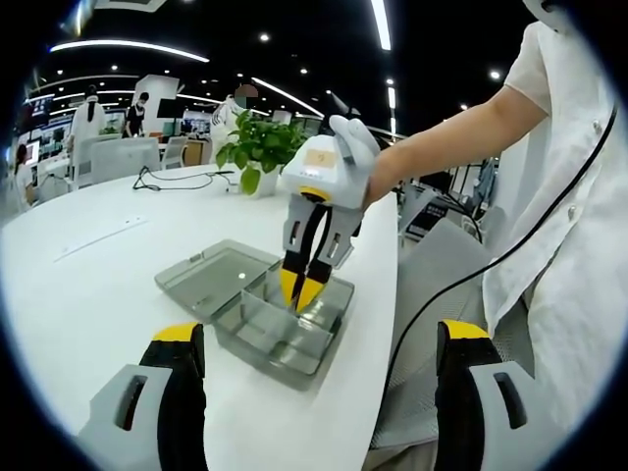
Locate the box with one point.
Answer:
(257, 343)

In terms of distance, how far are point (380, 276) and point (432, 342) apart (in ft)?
0.711

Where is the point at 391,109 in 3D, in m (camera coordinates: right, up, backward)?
(1.806, 3.104, -4.236)

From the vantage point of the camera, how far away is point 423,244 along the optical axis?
430 millimetres

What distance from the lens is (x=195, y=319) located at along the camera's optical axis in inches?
8.28

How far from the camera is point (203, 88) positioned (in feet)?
12.680

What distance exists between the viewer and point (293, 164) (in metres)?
0.159

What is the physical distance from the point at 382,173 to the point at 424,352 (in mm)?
222

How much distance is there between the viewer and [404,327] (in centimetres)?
26.8

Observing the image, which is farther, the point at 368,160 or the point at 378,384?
the point at 378,384

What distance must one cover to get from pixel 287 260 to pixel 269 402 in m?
0.155

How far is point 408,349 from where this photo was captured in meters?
0.224

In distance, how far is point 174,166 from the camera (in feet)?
7.268

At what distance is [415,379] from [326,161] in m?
0.243

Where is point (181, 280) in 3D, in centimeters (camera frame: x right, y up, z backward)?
(-18.5, -6.2, -23.0)

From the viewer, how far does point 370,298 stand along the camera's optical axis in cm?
33.5

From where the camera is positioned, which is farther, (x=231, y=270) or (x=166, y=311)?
(x=231, y=270)

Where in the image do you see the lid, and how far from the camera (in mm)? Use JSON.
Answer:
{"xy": [208, 276], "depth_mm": 259}
